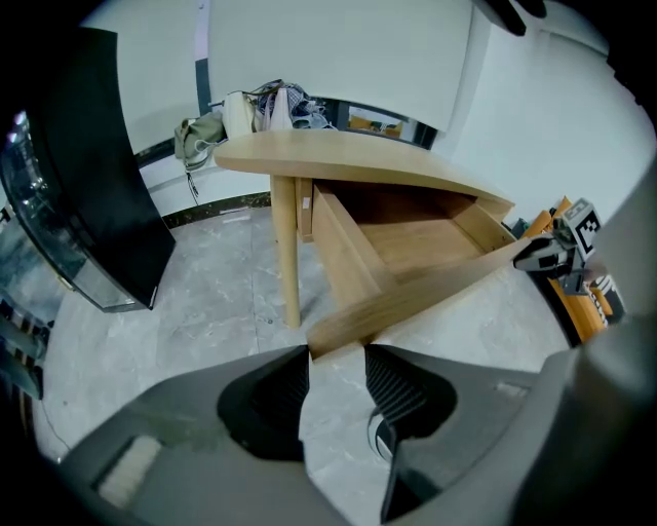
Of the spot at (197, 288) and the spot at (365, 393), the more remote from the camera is the spot at (197, 288).
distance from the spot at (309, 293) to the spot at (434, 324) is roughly 19.1in
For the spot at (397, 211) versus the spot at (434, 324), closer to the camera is the spot at (397, 211).
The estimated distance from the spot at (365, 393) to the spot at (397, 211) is 18.6in.
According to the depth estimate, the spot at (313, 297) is 21.0in from the camera.
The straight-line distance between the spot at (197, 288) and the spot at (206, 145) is 26.0in.
